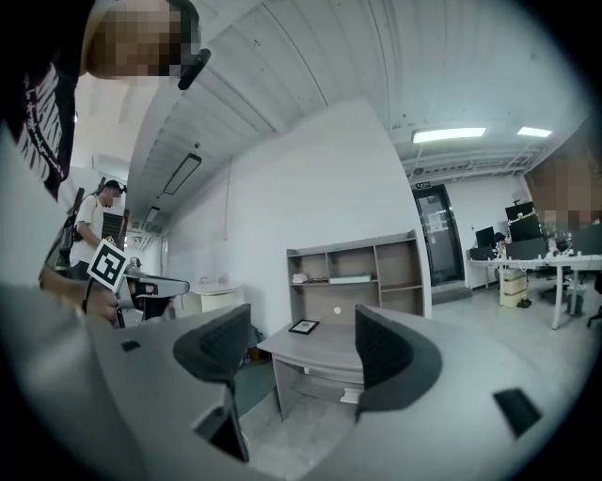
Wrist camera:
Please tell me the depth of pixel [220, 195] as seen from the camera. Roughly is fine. Approximately 1.9m.
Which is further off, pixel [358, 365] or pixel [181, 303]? Pixel [181, 303].
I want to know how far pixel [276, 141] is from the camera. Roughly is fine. Approximately 1.5m.
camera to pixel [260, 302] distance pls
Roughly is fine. Approximately 1.3m.
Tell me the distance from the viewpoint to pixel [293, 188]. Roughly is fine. Approximately 1.3m.
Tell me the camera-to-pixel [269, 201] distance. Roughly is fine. Approximately 1.4m.
